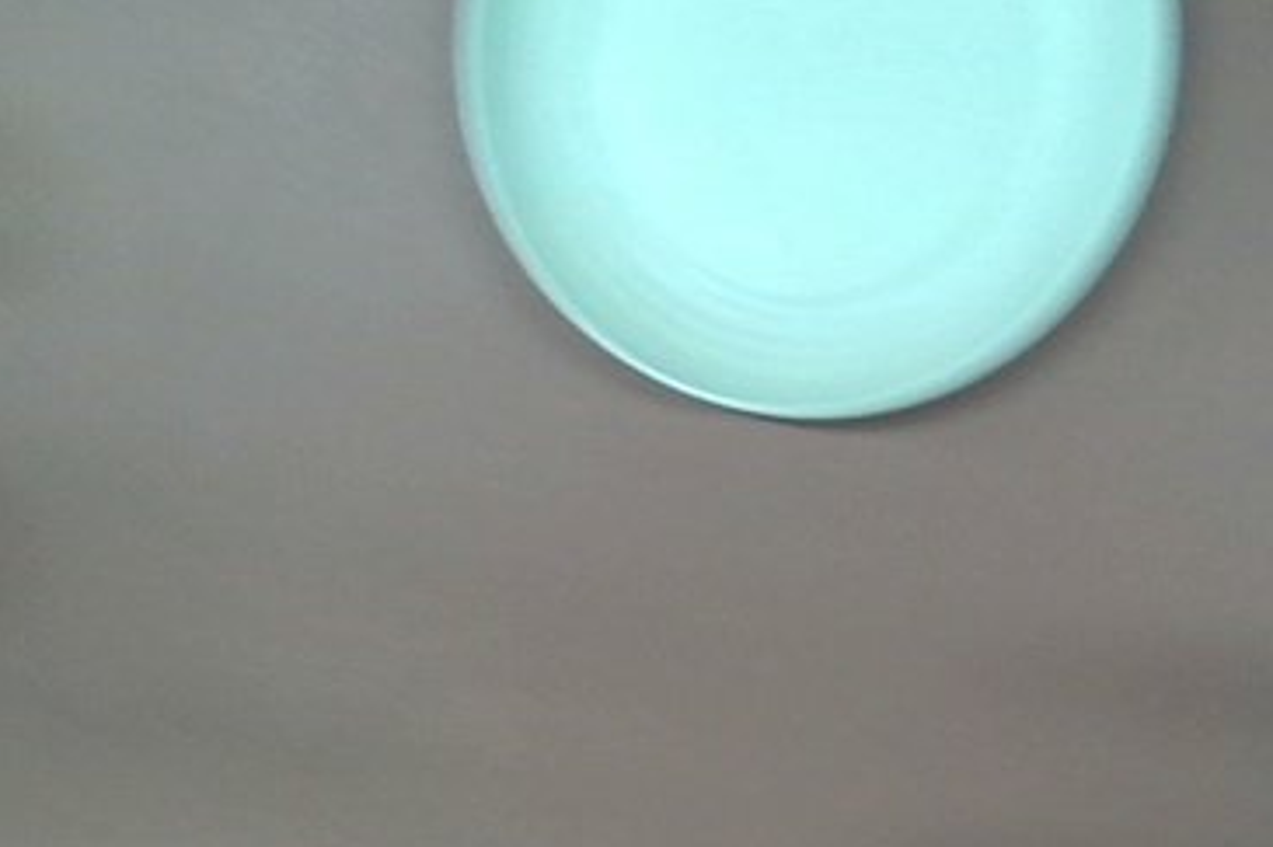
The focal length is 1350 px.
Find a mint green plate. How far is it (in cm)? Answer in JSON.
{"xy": [821, 43], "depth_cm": 45.0}
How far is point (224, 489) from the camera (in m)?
0.510
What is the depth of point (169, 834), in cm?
54.2
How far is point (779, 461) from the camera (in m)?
0.481
